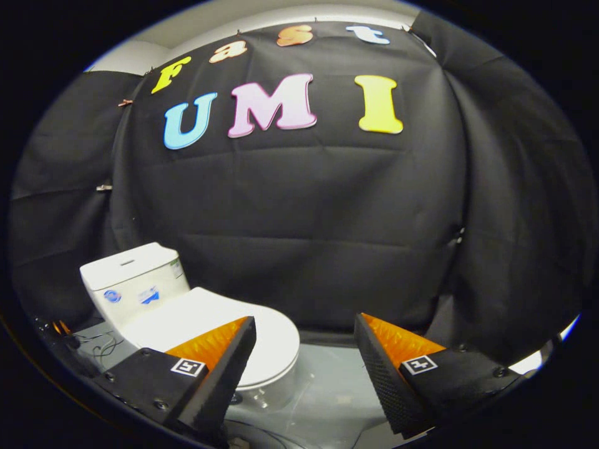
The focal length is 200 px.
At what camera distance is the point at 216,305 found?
518 mm

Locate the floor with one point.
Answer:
[334,386]

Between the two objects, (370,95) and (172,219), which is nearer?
(370,95)

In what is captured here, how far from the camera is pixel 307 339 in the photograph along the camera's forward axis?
29.86 inches

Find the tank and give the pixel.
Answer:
(130, 280)

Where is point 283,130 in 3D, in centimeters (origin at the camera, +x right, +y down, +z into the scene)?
(-6.4, -41.7, 71.4)

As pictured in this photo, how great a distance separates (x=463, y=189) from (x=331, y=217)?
0.58 metres

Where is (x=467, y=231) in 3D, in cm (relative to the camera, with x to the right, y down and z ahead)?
(67.3, 2.4, 61.8)

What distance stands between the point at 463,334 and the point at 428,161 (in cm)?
81.1

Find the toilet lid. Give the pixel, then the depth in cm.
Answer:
(271, 340), 37.6 cm

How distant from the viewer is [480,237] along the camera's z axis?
55.1 cm

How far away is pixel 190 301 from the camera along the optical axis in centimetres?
53.4

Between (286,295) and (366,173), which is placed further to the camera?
(286,295)

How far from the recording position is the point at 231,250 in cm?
83.1

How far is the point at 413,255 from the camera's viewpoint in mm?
704

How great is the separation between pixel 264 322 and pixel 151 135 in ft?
4.03

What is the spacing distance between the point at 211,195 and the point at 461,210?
1049 mm

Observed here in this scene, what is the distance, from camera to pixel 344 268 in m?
0.76

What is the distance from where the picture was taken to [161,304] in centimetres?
49.4

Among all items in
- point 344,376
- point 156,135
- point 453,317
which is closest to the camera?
point 344,376

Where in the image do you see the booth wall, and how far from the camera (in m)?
[302,237], 0.767 m
